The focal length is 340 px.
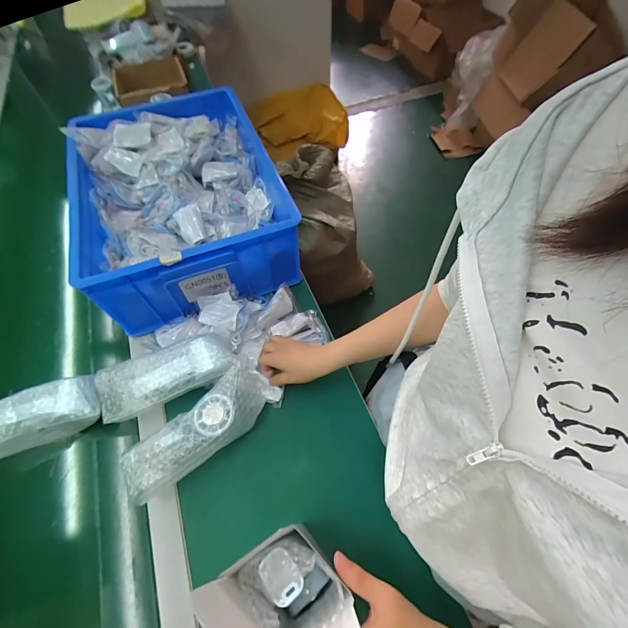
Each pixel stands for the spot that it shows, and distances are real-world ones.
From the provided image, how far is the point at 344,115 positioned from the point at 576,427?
201.7 cm

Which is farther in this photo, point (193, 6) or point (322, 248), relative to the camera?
point (193, 6)

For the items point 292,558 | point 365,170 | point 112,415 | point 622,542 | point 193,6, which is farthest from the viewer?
point 365,170

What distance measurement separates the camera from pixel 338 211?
1.165 meters

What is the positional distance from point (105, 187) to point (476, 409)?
71.6 centimetres

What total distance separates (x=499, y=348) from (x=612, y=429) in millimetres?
62

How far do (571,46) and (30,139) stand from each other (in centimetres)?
253.3

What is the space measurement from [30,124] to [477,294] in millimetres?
1339

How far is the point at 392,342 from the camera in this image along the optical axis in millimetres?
454

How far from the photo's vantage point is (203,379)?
0.499m

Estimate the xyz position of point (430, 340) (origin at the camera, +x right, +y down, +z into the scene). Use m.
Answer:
(0.149, 0.033, 0.434)

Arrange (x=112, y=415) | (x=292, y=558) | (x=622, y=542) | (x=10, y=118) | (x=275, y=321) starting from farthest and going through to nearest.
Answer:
(x=10, y=118)
(x=275, y=321)
(x=112, y=415)
(x=292, y=558)
(x=622, y=542)

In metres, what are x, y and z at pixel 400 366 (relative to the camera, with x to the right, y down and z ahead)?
(0.119, 0.072, 0.467)

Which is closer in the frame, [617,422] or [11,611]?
[617,422]

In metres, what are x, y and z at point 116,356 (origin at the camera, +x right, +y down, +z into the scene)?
(-0.790, 0.172, 1.363)

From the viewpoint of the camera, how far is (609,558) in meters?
0.159

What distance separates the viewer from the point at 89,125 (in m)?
0.658

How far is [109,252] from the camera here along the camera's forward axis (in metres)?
0.579

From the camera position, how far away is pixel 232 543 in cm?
45.1

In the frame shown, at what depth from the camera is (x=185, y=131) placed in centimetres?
67.0

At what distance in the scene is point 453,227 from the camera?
0.291 m

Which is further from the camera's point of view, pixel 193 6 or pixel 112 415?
pixel 193 6

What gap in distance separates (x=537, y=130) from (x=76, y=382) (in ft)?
1.983
